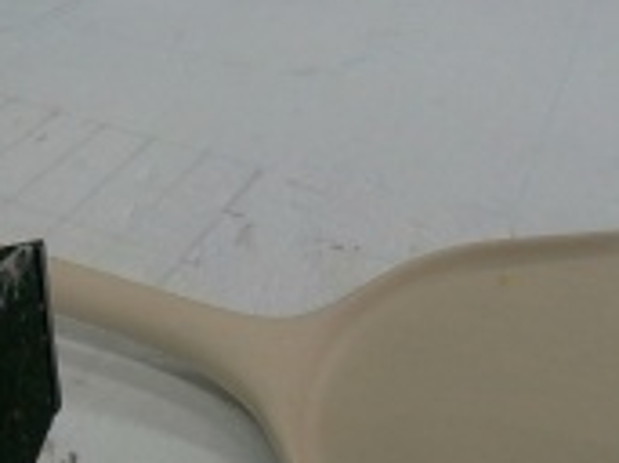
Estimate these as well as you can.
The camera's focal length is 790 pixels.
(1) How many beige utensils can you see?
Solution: I can see one beige utensil.
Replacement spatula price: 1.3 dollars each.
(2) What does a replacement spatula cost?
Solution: 1.3 dollars
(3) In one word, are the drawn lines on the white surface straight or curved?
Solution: Straight
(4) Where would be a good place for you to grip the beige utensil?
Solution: By its narrow handle
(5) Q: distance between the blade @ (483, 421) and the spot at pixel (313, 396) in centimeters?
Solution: 3.5
